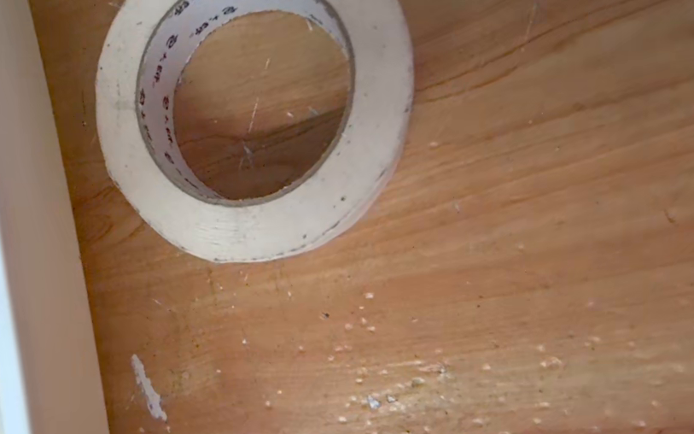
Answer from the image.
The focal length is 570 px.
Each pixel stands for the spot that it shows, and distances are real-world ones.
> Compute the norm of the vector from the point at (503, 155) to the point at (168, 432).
166 millimetres
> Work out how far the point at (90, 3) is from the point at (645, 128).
225 millimetres
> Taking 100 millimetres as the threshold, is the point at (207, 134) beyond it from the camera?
yes
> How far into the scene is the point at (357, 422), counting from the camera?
235 millimetres
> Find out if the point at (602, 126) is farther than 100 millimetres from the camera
yes
